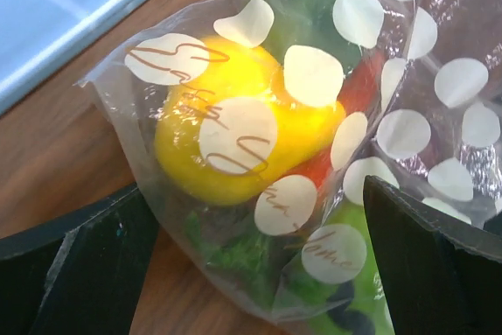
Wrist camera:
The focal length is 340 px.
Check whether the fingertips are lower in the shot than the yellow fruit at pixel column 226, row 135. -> Yes
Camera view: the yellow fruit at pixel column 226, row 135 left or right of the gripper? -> Left
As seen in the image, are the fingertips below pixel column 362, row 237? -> No
